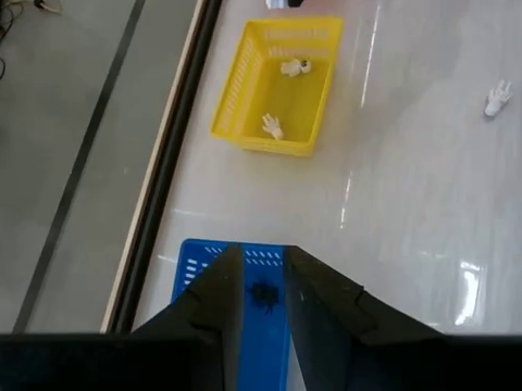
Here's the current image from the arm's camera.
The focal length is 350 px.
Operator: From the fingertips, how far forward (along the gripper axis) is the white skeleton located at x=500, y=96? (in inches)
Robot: Around 9.6 inches.
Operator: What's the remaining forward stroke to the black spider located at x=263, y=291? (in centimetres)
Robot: Around 20.3 centimetres.
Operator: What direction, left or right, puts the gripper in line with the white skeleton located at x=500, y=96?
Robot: Right.
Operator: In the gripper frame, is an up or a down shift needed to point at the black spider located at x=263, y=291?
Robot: Down.
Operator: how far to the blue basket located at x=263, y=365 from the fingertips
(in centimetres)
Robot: Around 26.5 centimetres.
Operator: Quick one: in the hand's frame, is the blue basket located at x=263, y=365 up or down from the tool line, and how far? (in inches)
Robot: 8.2 inches down.
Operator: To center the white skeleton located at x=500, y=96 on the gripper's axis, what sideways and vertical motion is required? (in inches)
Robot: 9.5 inches right; 1.4 inches up.
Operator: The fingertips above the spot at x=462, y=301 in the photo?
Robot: Yes.
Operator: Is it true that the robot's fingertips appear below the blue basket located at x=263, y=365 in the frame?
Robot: No.
